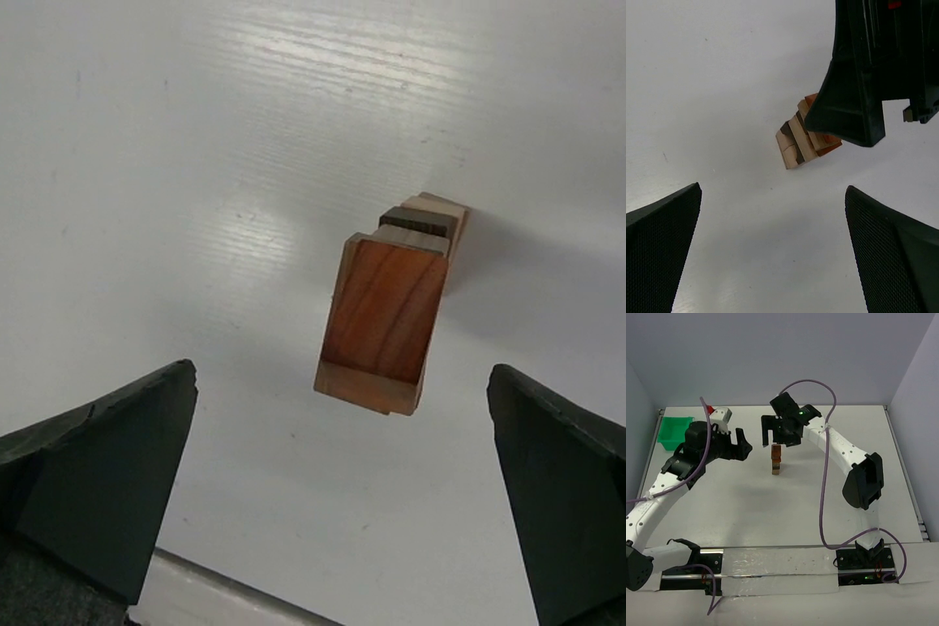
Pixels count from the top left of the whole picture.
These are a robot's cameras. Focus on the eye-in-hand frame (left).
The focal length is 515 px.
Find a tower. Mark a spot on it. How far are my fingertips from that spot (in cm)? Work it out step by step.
Where the fingertips would meet: pixel (340, 374), depth ≈ 14.9 cm
Tower: pixel (380, 326), depth ≈ 17.7 cm
Ahead = object depth − fingertip depth = 17.7 − 14.9 = 2.8 cm
Right of the fingertips ≈ 1.3 cm
Down from the fingertips ≈ -1.3 cm
Distance = √(ahead² + right² + down²) = √(2.8² + 1.3² + (-1.3)²) = 3.3 cm
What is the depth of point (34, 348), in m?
0.417
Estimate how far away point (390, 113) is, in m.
0.279
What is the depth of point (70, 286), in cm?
38.3
